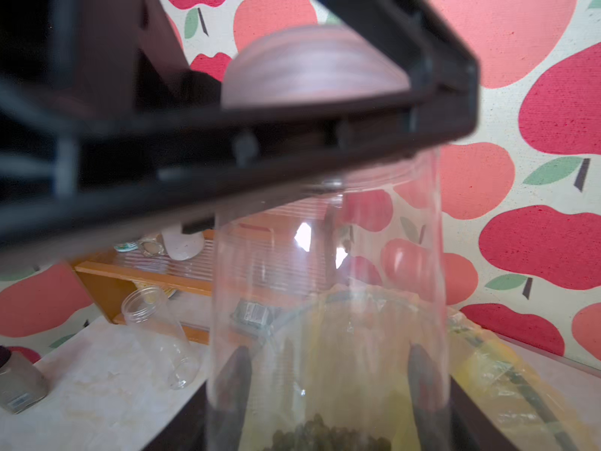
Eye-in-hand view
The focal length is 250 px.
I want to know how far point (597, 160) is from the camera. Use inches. 12.0 inches.
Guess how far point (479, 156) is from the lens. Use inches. 14.9 inches.
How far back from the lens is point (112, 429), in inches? 17.0 inches.
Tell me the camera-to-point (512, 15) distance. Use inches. 11.5 inches.
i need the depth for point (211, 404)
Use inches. 2.8 inches.
